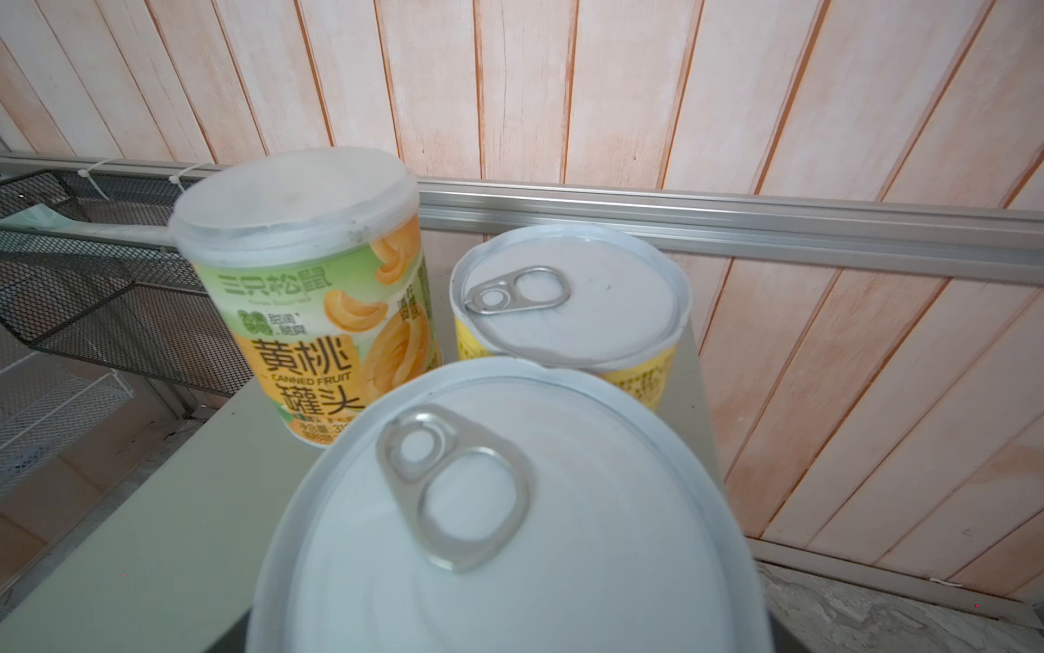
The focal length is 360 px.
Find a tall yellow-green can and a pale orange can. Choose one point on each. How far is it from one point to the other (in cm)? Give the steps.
Tall yellow-green can: at (316, 295), depth ≈ 10.6 cm
Pale orange can: at (509, 537), depth ≈ 6.0 cm
Gap across the image ≈ 6.8 cm
Depth gap = 10.6 − 6.0 = 4.6 cm
Distance = √(gap across the image² + depth gap²) = √(6.8² + 4.6²) = 8.2 cm
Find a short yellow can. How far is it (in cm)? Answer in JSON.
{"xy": [569, 306], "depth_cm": 11.0}
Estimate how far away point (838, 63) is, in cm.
21.9
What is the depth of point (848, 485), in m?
0.385
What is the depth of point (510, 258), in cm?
13.1
